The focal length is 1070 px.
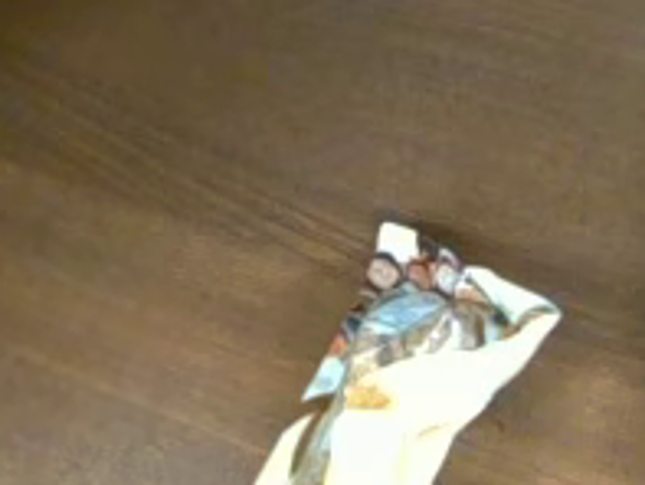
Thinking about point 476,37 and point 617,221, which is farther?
point 476,37

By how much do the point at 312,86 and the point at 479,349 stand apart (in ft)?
0.71

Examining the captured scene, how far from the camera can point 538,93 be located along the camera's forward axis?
587mm

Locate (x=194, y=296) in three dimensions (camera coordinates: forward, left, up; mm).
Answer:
(576, 67, -28)

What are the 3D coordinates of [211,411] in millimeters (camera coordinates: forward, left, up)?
(546, 55, -85)

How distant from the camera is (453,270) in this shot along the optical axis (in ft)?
1.68

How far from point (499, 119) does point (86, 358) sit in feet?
0.84

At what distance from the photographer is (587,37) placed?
596mm

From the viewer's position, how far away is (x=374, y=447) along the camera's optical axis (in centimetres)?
46.4

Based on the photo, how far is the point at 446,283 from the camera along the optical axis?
0.51 metres

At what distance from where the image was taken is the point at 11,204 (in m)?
0.62

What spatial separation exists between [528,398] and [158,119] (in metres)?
0.27

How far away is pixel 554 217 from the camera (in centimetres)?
55.3

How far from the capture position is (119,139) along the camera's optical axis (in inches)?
24.73

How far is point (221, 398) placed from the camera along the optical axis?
549 millimetres

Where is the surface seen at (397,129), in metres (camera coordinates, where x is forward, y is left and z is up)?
(0.594, -0.043, 0.063)

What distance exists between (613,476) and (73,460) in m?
0.27

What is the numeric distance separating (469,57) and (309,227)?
13.6 cm

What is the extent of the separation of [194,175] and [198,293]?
0.238 feet
